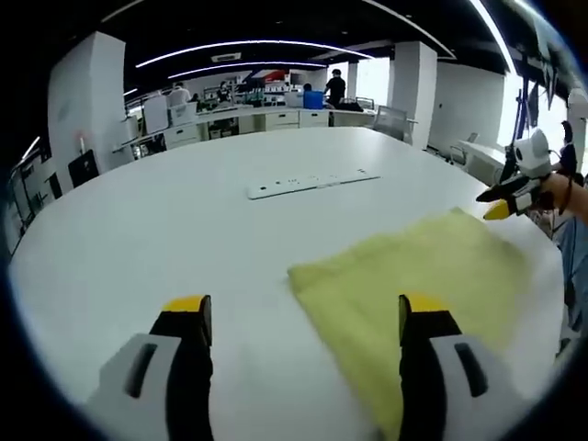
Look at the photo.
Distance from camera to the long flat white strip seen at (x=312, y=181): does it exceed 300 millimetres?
yep
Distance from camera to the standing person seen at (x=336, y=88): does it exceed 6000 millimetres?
nope
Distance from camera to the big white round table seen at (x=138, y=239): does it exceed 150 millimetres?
yep
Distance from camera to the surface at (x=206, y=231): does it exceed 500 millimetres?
nope
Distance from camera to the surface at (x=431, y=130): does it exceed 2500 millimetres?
yep
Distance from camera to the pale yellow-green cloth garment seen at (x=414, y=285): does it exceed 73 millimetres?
yep
